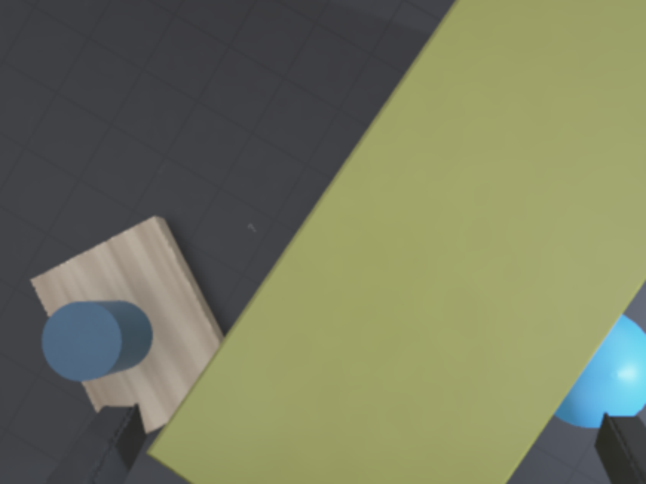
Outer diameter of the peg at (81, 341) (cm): 2.5 centimetres
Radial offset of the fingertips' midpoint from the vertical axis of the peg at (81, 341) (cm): 9.3 centimetres
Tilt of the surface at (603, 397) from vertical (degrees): 68°
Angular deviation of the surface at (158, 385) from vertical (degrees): 90°
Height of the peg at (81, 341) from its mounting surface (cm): 2.4 centimetres
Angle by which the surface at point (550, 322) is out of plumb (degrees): 90°
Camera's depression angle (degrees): 82°
